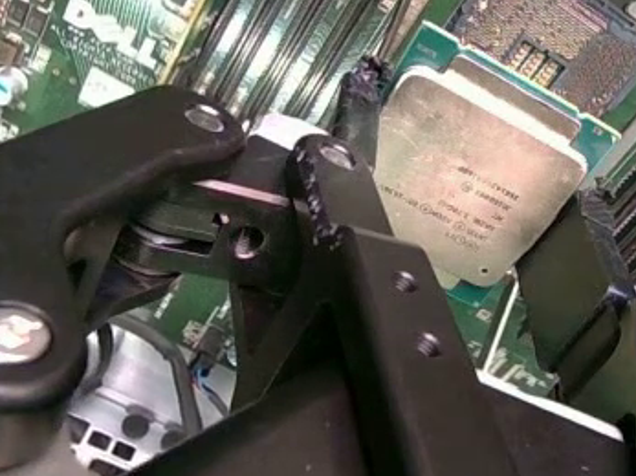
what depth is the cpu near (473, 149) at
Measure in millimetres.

Somewhere near 138 millimetres.

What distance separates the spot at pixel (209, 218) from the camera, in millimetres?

Somewhere near 109 millimetres.

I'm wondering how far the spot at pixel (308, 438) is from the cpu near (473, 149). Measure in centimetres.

Somewhere around 8.2 centimetres.

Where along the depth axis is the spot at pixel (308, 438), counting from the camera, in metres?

Looks like 0.072 metres.

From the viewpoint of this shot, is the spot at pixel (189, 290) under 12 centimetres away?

no

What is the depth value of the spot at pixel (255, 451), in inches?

Maybe 2.7 inches.

